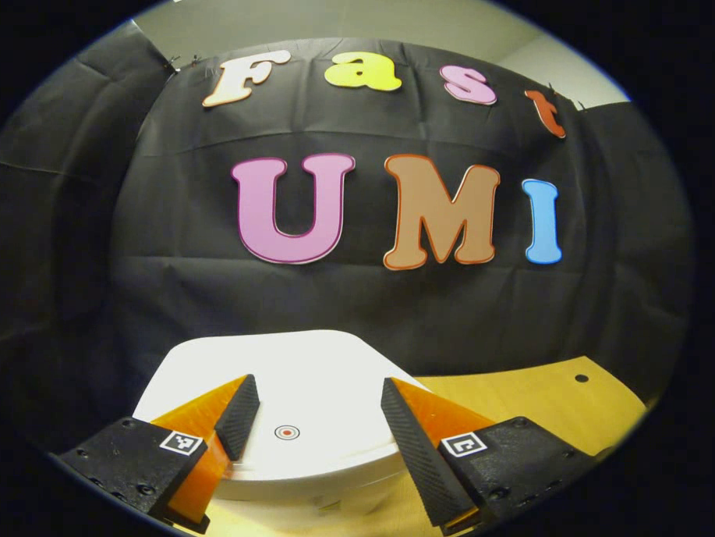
### Report the depth value at the spot at (230,431). Tell me briefly.
Maybe 8.0cm.

### Report the depth value at the spot at (253,223). Tell me briefly.
Maybe 54.7cm.

### Report the depth value at the spot at (444,428). Tell me briefly.
Maybe 8.3cm.

### Report the depth value at the spot at (163,299). Tell me briefly.
Maybe 54.2cm.

### Report the depth value at the spot at (303,286). Tell me briefly.
Maybe 57.7cm.

### Report the depth value at the spot at (238,322). Tell me briefly.
Maybe 58.7cm.

### Say the depth of the spot at (524,251). Tell me briefly.
Roughly 57.5cm.

